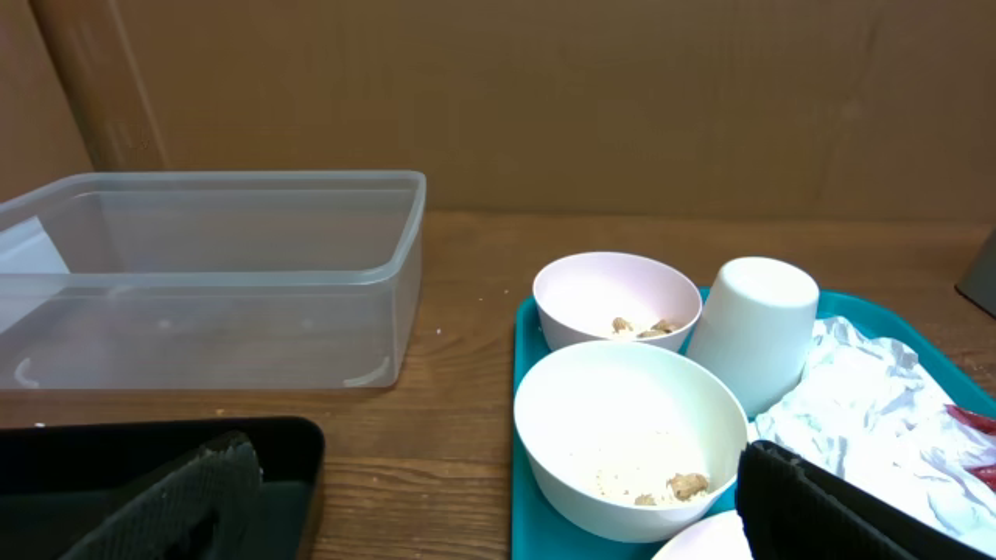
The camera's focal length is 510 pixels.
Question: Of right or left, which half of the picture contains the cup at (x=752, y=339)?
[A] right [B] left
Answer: A

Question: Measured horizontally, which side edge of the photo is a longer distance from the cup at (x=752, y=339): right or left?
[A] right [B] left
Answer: B

